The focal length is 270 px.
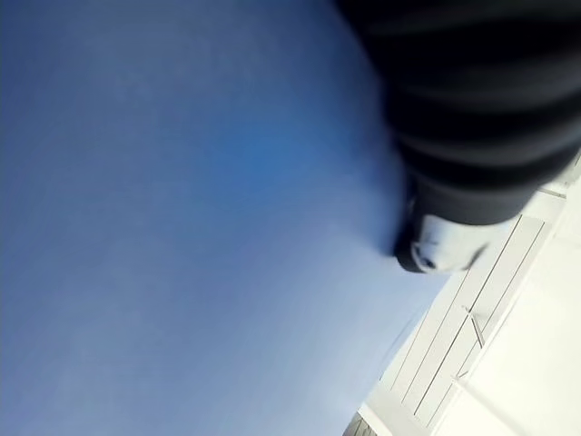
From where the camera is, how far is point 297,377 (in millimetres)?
88

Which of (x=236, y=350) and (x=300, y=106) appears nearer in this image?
(x=300, y=106)

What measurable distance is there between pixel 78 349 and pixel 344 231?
0.056 metres

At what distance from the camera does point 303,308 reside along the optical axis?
74 mm

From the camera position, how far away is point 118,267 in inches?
1.82

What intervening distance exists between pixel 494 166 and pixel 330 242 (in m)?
0.035

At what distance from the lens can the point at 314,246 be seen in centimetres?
6.4

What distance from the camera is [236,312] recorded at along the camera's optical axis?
0.202 feet

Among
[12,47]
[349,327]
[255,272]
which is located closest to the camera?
[12,47]

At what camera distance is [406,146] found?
50mm

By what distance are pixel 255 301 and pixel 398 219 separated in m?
0.044

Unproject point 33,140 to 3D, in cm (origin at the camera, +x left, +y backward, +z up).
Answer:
(3.3, -3.4, 1.1)

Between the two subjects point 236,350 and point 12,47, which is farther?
point 236,350

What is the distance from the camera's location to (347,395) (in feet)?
0.379

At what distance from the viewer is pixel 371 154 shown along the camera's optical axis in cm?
5.7

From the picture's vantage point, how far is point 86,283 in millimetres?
44

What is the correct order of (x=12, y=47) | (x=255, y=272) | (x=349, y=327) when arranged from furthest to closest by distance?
(x=349, y=327)
(x=255, y=272)
(x=12, y=47)

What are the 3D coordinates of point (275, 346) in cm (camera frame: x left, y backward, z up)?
(0.6, -7.4, -3.3)

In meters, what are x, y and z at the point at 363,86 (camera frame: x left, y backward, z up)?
(-0.011, -0.045, 0.023)

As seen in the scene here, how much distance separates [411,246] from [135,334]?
2.64 inches

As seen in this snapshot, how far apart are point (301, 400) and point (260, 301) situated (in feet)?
0.171

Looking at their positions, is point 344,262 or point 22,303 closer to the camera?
point 22,303

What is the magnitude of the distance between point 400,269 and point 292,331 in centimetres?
4.0
